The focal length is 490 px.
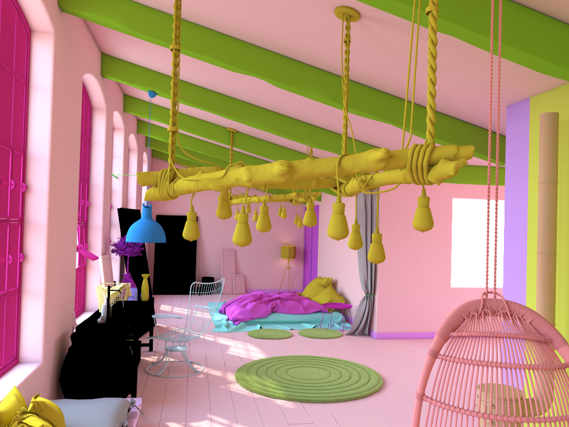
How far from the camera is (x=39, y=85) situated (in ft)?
14.1

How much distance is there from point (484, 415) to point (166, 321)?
27.6 feet

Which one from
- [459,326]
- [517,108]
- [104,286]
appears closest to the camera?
[459,326]

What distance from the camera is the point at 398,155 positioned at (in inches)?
87.6

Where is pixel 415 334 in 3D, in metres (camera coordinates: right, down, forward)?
(2.37, 2.08, 8.88)

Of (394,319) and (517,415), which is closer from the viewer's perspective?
(517,415)

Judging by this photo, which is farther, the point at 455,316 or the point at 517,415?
the point at 517,415

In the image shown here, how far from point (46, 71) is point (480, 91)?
149 inches

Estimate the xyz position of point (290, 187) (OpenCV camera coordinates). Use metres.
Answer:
(0.04, -0.22, 3.35)

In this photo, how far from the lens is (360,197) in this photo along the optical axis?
29.0 feet

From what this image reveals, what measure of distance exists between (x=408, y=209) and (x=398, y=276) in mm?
1203

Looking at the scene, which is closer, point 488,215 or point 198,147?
point 488,215

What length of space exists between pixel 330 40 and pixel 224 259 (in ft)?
34.6

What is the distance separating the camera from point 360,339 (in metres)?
8.67

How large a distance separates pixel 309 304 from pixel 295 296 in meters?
0.96

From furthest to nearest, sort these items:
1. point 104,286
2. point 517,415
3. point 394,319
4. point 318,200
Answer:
point 318,200
point 394,319
point 104,286
point 517,415

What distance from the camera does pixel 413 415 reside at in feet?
7.55

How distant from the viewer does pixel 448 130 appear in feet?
16.5

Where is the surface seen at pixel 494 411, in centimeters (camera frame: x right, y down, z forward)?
(144, 131, 337)

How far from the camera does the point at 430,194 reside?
29.5ft

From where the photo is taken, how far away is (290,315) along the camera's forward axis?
996 centimetres

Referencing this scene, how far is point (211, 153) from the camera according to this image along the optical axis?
1059 cm

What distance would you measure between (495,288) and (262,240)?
12122 mm
